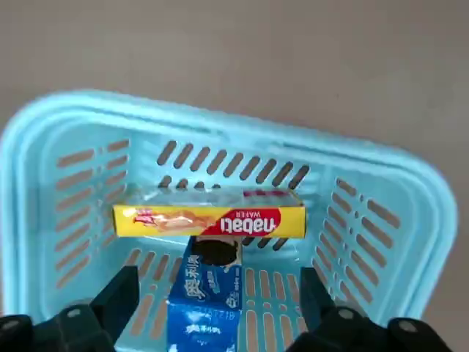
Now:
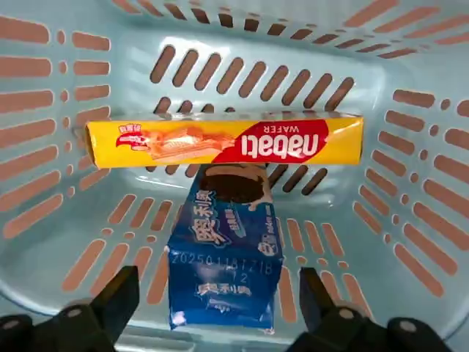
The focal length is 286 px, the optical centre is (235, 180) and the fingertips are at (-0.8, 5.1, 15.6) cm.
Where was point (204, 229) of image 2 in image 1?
[192, 287]
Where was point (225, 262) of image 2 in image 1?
[204, 311]
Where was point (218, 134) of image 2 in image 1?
[204, 217]
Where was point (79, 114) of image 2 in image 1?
[106, 195]
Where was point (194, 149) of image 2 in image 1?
[188, 227]
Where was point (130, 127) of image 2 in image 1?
[144, 210]
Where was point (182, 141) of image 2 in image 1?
[180, 221]
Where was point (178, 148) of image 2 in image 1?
[177, 225]
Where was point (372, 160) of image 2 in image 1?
[324, 227]
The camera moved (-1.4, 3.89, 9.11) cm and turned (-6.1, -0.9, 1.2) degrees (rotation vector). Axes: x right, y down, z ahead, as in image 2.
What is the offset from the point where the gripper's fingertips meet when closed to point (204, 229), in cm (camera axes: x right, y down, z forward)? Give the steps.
In image 1: (192, 287)
Lens distortion: small, but the shift is too small to rely on once the turn is undone
Depth by eye: about 16.0 cm
Right of the camera = (x - centre x) * depth / focal length = (204 - 235) * 16.0 / 286 = -1.7 cm
Down from the camera = (y - centre y) * depth / focal length = (229 - 180) * 16.0 / 286 = 2.7 cm
From the fingertips = (right, down, depth) - fingertips = (-1.7, 2.7, 16.0) - (-0.8, 5.1, 15.6) = (-0.9, -2.4, 0.4) cm
Between the fingers? no
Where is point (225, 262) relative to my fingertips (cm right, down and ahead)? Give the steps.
In image 1: (204, 311)
Lens distortion: small, but the shift is too small to rely on once the turn is undone
Depth by eye: about 14.2 cm
Right of the camera = (x - centre x) * depth / focal length = (225 - 235) * 14.2 / 286 = -0.5 cm
Down from the camera = (y - centre y) * depth / focal length = (262 - 180) * 14.2 / 286 = 4.1 cm
From the fingertips = (right, down, depth) - fingertips = (-0.5, 4.1, 14.2) - (-0.8, 5.1, 15.6) = (0.3, -1.0, -1.4) cm
Between the fingers? maybe
